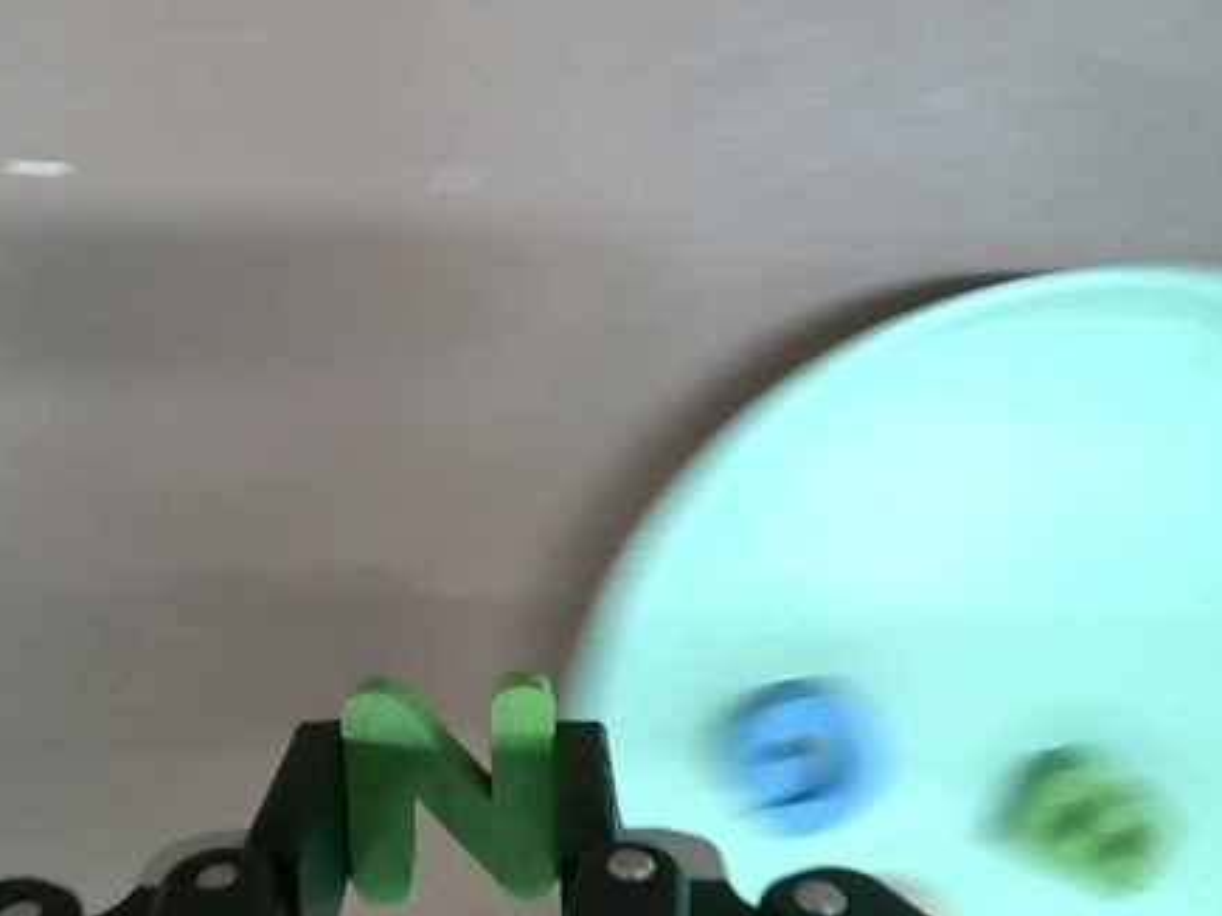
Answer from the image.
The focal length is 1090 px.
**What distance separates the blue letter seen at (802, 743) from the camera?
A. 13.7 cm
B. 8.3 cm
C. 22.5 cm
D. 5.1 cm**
C

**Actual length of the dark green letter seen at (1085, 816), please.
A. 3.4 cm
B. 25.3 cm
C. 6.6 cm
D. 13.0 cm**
A

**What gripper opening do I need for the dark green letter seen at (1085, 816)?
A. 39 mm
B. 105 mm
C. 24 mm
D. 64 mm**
C

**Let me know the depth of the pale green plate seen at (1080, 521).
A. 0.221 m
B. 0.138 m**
A

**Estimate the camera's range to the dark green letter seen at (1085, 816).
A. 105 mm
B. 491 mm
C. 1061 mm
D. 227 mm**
D

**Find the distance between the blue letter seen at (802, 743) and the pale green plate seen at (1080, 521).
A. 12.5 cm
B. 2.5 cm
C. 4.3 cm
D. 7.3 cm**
D

